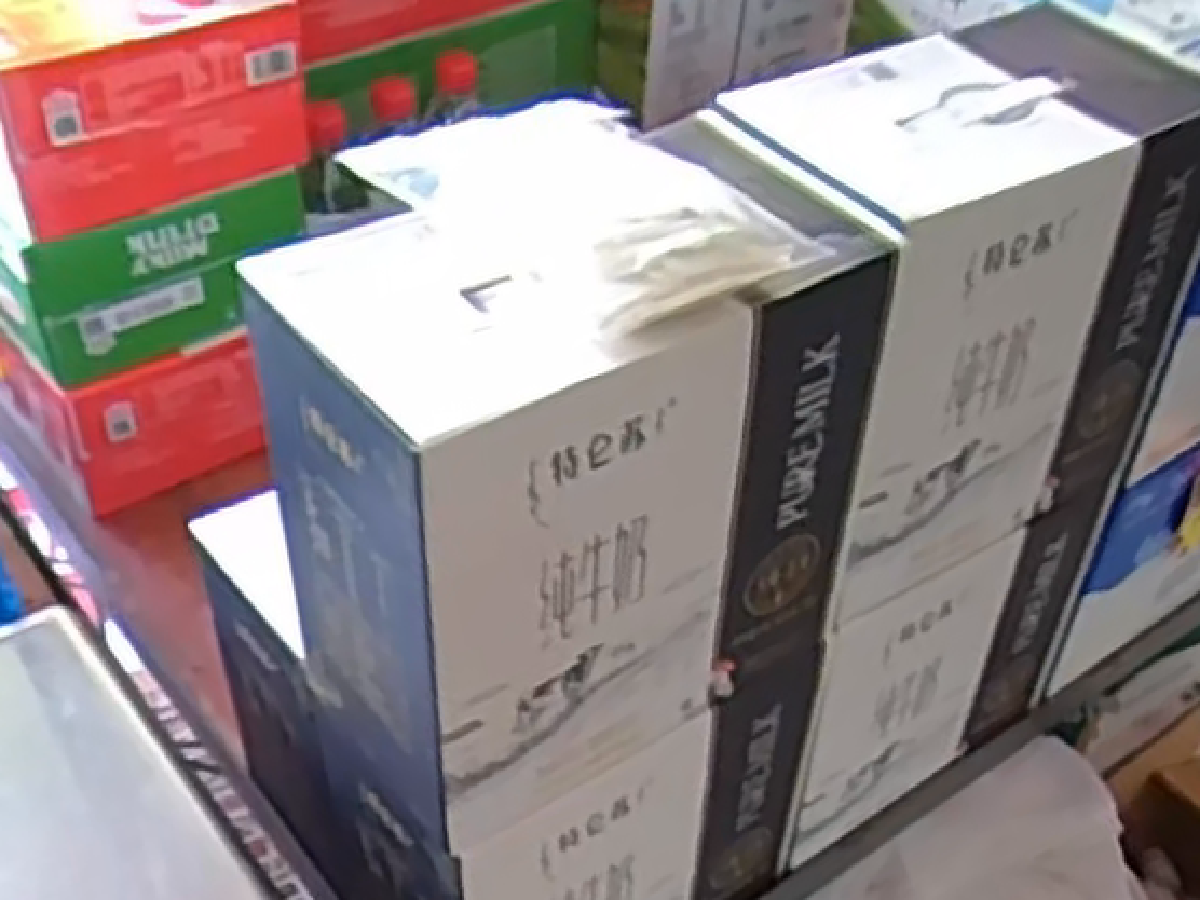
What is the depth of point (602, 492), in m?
0.560
